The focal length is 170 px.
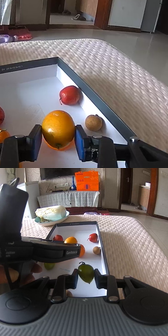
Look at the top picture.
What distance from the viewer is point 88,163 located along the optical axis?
0.19 m

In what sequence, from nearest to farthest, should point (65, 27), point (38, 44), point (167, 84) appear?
point (38, 44), point (167, 84), point (65, 27)

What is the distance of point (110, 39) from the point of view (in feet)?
7.78

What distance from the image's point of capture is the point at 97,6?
2555 mm

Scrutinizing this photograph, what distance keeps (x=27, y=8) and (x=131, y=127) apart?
200.2 centimetres

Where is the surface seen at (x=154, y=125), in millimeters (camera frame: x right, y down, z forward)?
(124, 70, 268)

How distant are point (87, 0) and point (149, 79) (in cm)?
300.0

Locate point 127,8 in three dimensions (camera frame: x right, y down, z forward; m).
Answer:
(0.755, -1.254, 2.584)

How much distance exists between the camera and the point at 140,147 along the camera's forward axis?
0.09m

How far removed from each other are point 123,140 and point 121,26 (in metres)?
2.83

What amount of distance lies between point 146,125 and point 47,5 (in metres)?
2.05

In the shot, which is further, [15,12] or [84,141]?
[15,12]

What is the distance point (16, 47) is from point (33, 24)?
1758 mm

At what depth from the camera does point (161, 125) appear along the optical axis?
271 mm

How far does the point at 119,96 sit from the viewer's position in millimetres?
323

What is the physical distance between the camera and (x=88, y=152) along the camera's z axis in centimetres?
10.2

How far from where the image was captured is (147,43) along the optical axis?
8.571 ft

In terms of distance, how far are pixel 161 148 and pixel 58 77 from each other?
0.23 meters

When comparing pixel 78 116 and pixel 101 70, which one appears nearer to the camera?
pixel 78 116

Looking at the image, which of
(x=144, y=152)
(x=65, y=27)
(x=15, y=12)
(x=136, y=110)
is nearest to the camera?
(x=144, y=152)

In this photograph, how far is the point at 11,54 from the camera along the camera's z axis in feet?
1.27

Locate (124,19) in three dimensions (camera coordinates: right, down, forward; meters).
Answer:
(0.723, -1.092, 2.701)

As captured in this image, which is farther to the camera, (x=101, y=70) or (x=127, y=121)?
(x=101, y=70)
